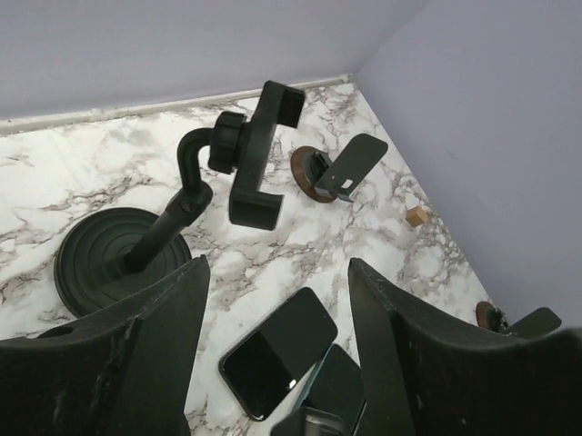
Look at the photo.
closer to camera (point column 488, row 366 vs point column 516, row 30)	point column 488, row 366
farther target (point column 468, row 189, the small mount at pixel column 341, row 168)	point column 468, row 189
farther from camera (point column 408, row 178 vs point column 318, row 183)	point column 408, row 178
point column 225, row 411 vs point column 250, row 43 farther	point column 250, row 43
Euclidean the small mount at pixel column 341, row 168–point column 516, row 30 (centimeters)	40.7
